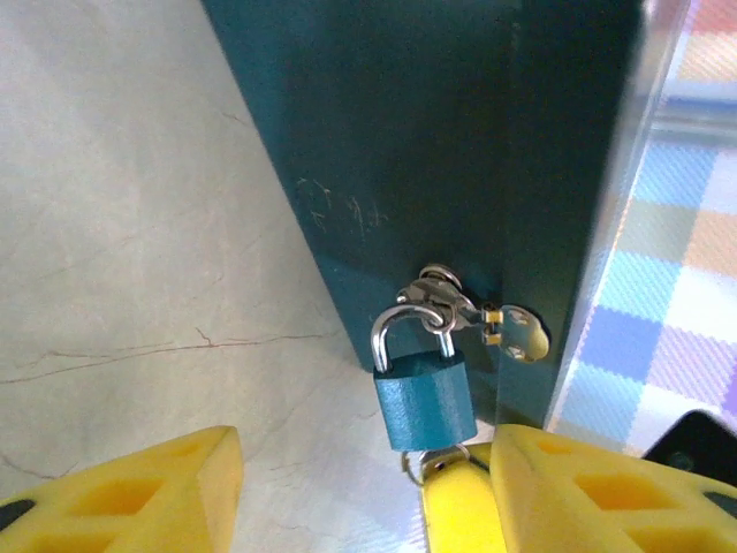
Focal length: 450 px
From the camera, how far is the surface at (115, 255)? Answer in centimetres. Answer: 8.3 centimetres.
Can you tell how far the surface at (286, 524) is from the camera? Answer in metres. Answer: 0.173 metres.
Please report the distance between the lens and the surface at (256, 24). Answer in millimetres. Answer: 79 millimetres.
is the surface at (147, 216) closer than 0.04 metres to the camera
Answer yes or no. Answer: No.
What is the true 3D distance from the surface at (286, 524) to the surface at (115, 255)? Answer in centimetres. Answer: 13.5 centimetres.
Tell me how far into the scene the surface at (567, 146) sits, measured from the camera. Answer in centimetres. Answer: 6.3 centimetres.
